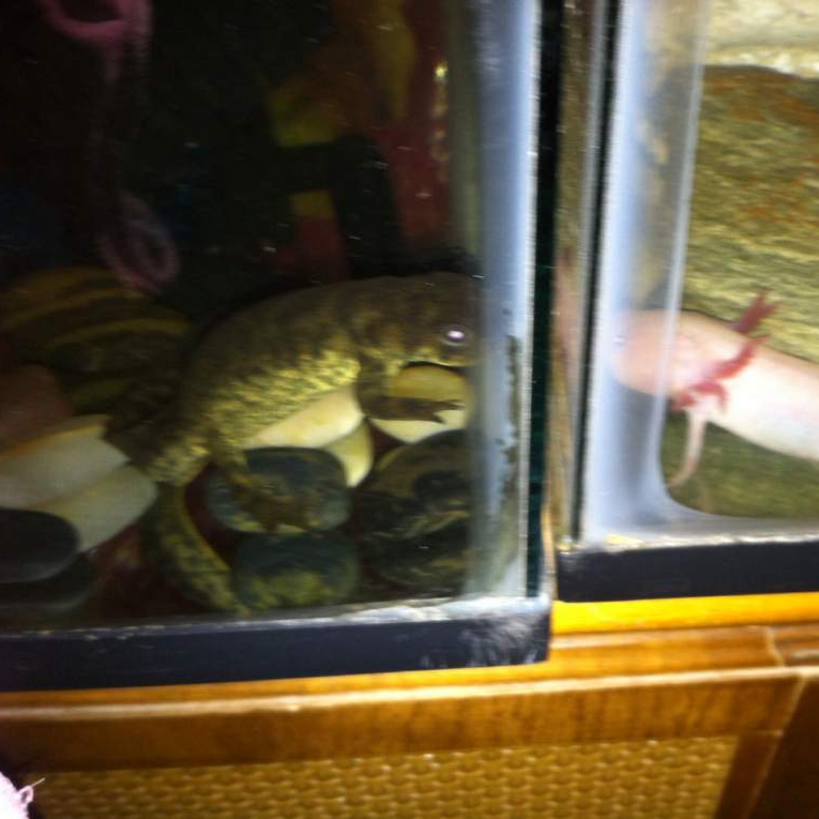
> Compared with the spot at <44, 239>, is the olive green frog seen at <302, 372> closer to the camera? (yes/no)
no
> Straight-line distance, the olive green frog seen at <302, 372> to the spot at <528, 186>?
About 104 millimeters apart.
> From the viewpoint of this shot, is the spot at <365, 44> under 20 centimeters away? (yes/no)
no
